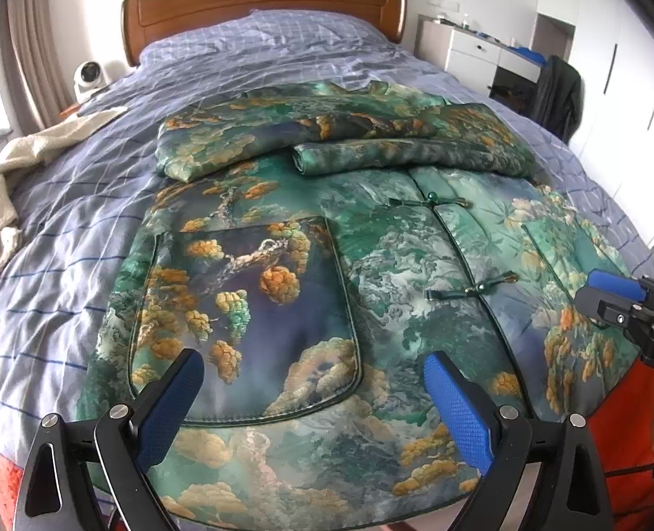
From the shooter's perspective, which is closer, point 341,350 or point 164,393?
point 164,393

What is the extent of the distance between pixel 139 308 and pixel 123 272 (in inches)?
1.62

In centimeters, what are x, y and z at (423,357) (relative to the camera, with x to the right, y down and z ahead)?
(5.3, 5.0, 14.3)

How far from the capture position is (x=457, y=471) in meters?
0.10

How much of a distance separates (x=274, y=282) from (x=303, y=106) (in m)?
0.24

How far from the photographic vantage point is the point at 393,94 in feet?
1.40

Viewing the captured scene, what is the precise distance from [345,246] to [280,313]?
67mm

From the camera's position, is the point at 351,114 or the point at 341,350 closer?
the point at 341,350

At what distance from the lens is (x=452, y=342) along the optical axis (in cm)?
14.9

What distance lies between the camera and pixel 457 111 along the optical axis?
1.202 ft

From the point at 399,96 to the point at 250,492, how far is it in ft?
1.80

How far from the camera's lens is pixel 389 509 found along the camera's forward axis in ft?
0.30

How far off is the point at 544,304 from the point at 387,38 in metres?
1.92

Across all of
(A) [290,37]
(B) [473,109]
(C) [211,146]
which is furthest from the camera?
(A) [290,37]

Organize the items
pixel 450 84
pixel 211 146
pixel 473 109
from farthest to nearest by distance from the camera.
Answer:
1. pixel 450 84
2. pixel 473 109
3. pixel 211 146

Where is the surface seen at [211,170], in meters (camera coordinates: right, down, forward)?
(-0.110, -0.093, 0.246)

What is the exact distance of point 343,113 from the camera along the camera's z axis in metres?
0.29

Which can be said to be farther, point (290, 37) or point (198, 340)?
point (290, 37)

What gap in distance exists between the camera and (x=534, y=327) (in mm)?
158

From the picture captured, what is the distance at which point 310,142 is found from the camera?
10.27 inches

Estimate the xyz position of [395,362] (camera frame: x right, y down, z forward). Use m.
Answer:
(0.037, 0.051, 0.142)

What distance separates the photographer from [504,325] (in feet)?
0.52

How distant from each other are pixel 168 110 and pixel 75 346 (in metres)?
0.44
